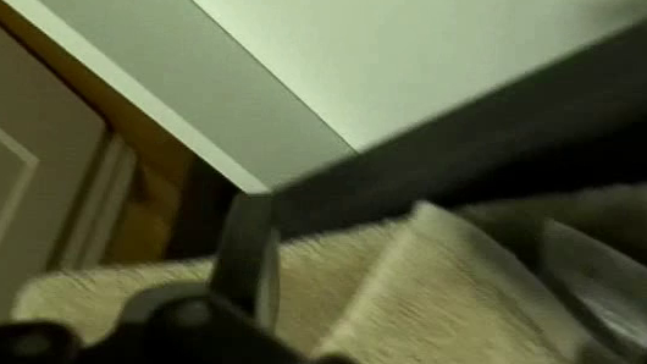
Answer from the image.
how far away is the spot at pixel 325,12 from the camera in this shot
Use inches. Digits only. 17.3
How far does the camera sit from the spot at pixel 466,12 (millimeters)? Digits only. 427
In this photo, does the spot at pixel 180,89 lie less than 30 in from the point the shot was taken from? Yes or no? yes
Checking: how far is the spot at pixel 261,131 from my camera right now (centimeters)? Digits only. 45.6
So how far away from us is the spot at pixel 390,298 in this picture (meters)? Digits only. 0.324
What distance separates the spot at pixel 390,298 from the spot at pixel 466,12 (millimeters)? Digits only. 167
